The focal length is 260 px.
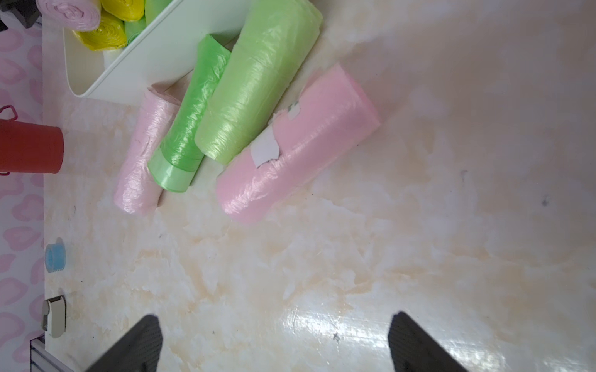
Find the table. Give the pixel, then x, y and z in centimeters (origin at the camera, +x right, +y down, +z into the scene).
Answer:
(424,230), at (8.3, 2.7, 18.6)

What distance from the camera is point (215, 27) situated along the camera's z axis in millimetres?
224

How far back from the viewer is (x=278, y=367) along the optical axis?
9.34 inches

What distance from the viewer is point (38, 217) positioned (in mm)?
565

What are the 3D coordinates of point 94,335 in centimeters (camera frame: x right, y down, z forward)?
(-34.2, 23.4, 40.2)

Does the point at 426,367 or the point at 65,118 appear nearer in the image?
the point at 426,367

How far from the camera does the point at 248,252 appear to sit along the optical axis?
25.3cm

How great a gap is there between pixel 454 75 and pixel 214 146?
178 millimetres

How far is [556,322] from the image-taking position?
15.8 cm

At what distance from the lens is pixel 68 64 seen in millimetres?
283

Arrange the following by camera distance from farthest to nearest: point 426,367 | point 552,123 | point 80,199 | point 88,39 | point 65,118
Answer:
point 65,118, point 80,199, point 88,39, point 552,123, point 426,367

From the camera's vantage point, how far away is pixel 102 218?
0.39 m

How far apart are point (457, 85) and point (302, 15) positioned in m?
0.11

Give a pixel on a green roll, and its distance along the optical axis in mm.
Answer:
[256,82], 196 mm

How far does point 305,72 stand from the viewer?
224 millimetres

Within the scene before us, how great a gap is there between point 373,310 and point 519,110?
150 millimetres

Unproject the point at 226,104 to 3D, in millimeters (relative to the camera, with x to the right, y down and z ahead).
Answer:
(-60, -62, 205)

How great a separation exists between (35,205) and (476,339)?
841 millimetres

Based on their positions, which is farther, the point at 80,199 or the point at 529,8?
the point at 80,199
